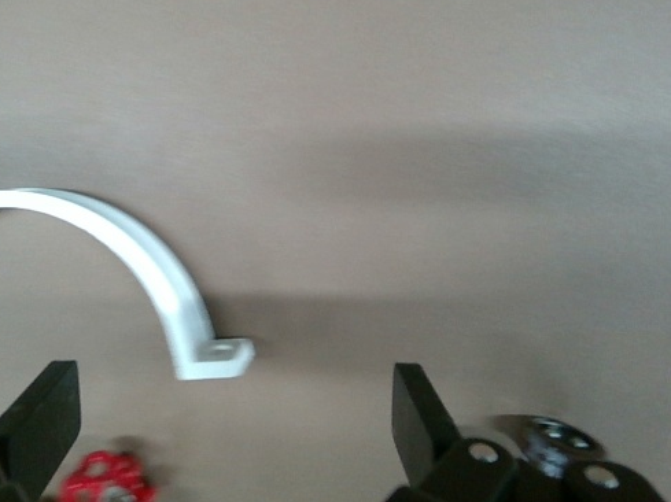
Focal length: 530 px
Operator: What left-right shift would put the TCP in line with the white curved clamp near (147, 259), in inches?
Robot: left: 1.6 inches
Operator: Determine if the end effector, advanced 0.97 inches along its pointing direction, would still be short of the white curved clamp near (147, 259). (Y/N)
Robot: Y
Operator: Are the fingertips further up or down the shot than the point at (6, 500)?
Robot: up
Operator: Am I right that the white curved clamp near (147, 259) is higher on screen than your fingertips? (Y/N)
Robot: Y
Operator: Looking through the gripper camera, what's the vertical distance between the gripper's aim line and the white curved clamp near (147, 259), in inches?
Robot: up: 1.1 inches
